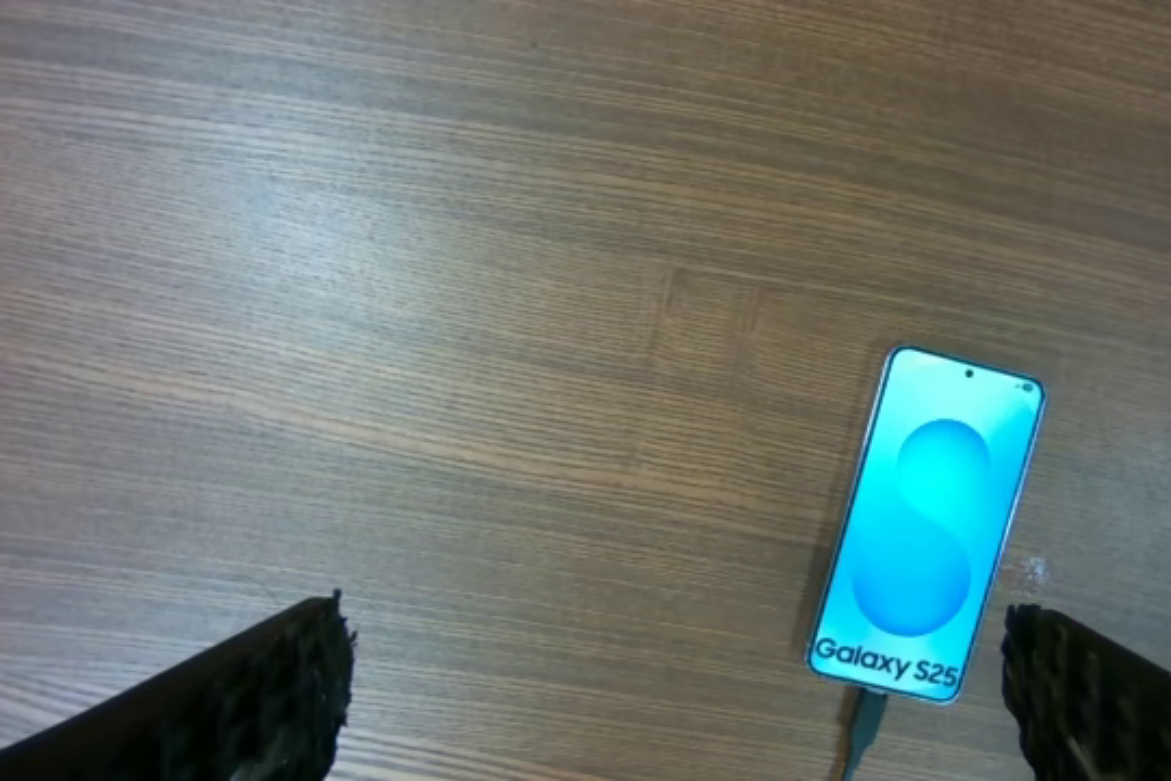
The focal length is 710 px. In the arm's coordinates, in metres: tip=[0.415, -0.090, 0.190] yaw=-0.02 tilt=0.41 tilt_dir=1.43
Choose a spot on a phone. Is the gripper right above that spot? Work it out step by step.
Phone: at (957, 408)
Where the gripper would land: (662, 450)
Offset right in the picture ≈ 0.124 m
Offset up in the picture ≈ 0.018 m
Picture right, in the arm's axes = (cos(yaw), sin(yaw)) = (cos(-0.02), sin(-0.02)) = (1.000, -0.020)
Picture up, in the arm's axes = (-sin(yaw), cos(yaw)) = (0.020, 1.000)
Move = offset right · picture right + offset up · picture up = 0.124 · (1.000, -0.020) + 0.018 · (0.020, 1.000) = (0.124, 0.016) m
Target = tip + move = (0.415, -0.090) + (0.124, 0.016) = (0.539, -0.074) m
Length of the move = √(0.124² + 0.016²) = 0.125 m
Lined up (within 0.02 m)? 0.125 ≥ 0.02, so no
